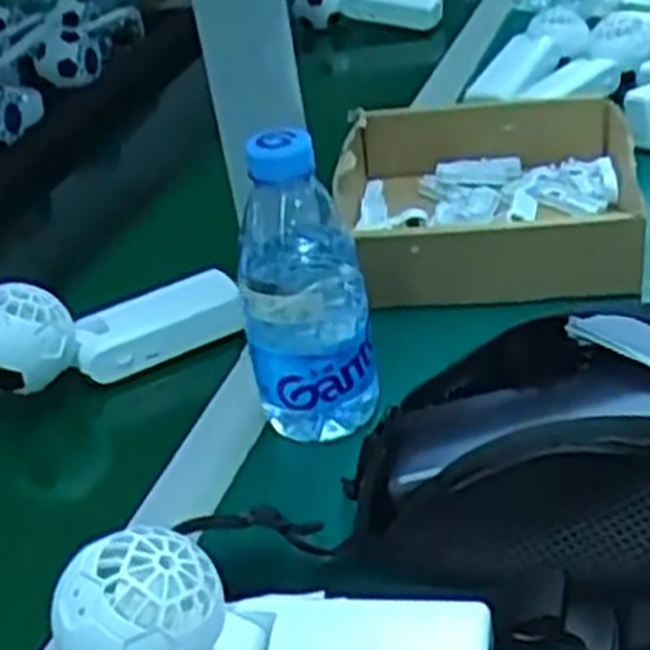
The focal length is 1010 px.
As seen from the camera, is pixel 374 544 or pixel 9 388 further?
pixel 9 388

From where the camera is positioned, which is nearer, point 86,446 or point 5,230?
point 86,446

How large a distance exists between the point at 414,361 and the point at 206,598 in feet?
0.95

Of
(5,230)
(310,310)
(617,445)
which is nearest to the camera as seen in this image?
(617,445)

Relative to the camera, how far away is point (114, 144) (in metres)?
1.20

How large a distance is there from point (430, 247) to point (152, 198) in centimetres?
68.9

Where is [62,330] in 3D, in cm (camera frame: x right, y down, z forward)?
(-15.2, 0.3, 60.0)

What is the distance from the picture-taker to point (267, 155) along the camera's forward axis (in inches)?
18.68

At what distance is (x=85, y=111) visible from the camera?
45.05 inches

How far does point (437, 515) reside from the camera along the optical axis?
42.6 cm

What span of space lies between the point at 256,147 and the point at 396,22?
2.418 feet

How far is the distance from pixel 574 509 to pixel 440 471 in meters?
0.06

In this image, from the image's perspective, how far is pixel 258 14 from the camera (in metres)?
0.55

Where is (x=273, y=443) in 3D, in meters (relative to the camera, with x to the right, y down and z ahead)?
(-0.027, 0.064, 0.546)

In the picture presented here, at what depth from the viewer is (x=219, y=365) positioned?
64.0 centimetres

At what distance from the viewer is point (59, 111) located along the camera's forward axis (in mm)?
1094

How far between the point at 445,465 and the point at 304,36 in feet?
2.88

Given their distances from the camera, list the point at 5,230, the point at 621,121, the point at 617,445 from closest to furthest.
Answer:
the point at 617,445
the point at 621,121
the point at 5,230

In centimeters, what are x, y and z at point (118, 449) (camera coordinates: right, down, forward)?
(-12.8, 7.8, 64.1)

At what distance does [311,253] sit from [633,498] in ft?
0.68

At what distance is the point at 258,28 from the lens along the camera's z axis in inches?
21.96

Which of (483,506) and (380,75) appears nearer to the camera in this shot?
(483,506)

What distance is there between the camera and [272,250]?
0.51 metres
